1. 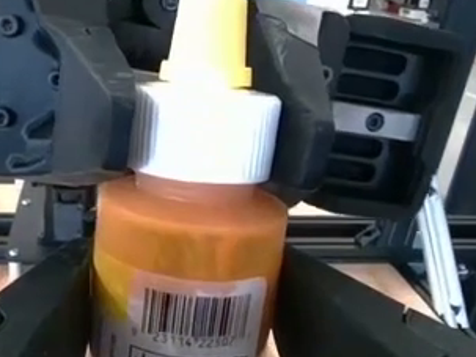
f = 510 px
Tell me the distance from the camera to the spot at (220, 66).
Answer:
About 3.3 inches.
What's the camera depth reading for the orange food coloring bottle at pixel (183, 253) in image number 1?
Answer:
Somewhere near 3.3 inches.
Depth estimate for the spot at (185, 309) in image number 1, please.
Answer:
Roughly 3.3 inches.
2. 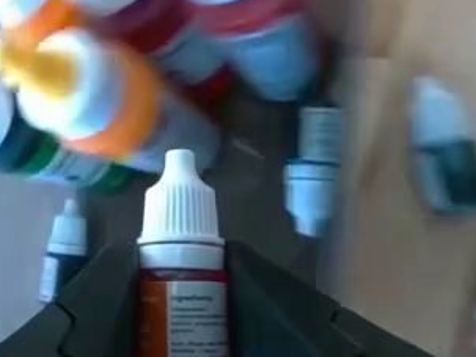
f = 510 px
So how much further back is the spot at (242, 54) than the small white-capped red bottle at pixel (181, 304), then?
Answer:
2.8 inches.
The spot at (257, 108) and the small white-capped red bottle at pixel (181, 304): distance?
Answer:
~5.4 inches
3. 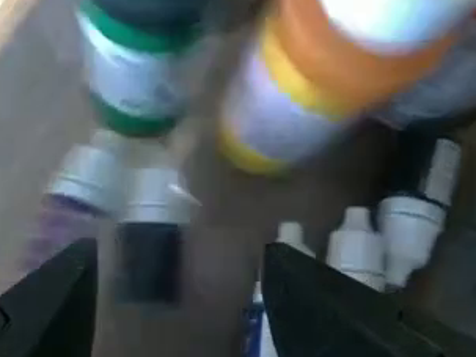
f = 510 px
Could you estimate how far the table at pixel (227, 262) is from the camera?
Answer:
About 6.9 inches.
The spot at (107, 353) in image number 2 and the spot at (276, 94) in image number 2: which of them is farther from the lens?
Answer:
I think the spot at (276, 94) in image number 2.
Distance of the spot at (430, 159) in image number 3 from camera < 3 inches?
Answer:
no
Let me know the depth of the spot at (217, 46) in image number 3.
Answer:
I'd estimate 7.8 inches.
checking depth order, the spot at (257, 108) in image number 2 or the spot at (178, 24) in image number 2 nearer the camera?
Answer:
The spot at (178, 24) in image number 2 is closest.
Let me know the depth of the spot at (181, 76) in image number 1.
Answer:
It's roughly 3.3 inches from the lens.
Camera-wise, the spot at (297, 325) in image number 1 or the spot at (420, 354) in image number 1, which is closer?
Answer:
Looks like the spot at (420, 354) in image number 1.
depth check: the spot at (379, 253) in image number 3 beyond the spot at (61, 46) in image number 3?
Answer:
no
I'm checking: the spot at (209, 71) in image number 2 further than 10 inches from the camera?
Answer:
no
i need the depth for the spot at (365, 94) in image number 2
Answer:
Estimated at 8.1 inches.
